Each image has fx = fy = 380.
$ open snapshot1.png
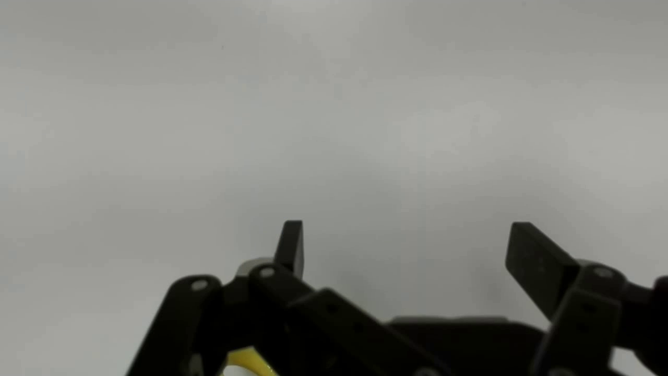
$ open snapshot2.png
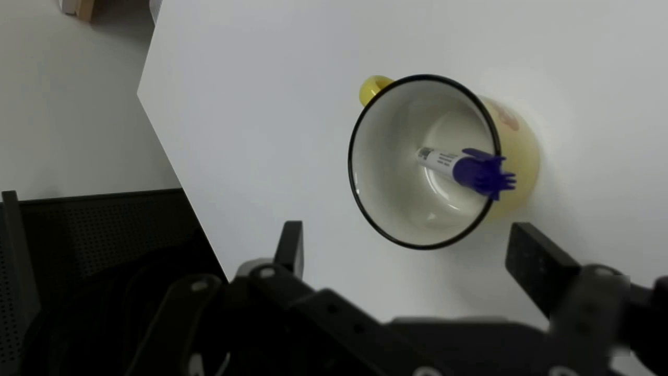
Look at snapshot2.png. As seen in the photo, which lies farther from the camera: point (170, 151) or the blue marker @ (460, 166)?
point (170, 151)
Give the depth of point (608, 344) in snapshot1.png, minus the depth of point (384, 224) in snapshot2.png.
-15.9 cm
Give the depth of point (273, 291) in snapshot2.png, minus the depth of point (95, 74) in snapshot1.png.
-26.9 cm
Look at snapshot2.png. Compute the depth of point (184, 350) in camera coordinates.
8.4 cm
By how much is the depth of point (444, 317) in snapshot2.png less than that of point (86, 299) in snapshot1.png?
5.9 cm
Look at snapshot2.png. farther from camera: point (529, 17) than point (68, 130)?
no
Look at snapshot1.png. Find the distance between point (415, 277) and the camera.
28.3 cm
